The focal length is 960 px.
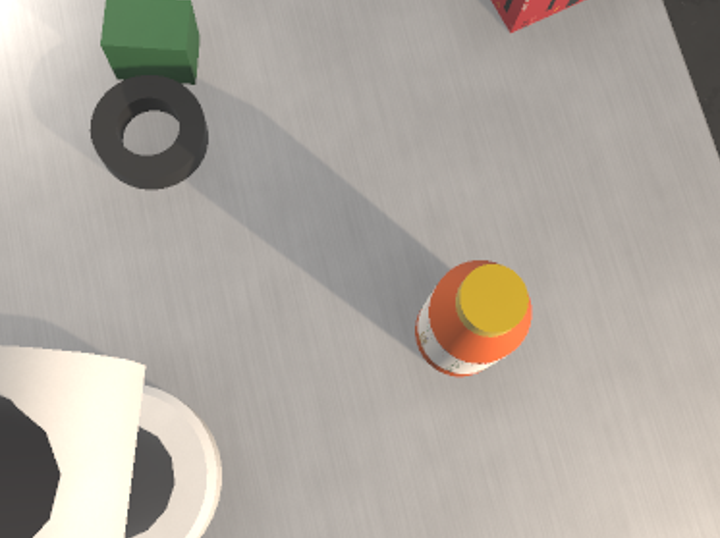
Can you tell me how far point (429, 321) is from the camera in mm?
450

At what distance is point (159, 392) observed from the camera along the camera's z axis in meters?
0.465

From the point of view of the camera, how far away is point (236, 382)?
0.500 meters

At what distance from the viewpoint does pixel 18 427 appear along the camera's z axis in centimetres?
25.9

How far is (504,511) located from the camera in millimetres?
493

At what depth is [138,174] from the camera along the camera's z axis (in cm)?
50.0
